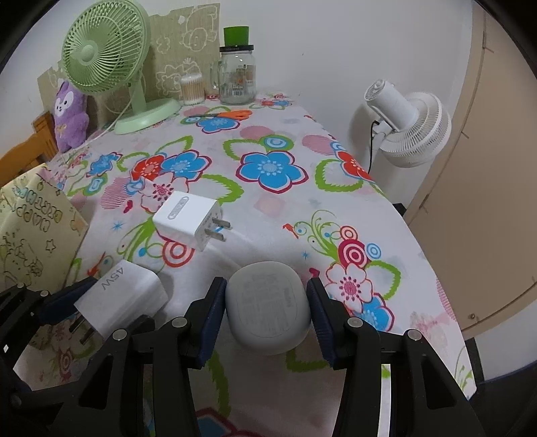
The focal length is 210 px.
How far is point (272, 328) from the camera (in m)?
0.093
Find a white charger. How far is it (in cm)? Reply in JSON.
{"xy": [188, 224], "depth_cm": 14.8}
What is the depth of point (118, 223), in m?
0.180
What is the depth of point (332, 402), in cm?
9.2
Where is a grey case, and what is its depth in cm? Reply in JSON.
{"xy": [269, 308], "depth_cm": 9.9}
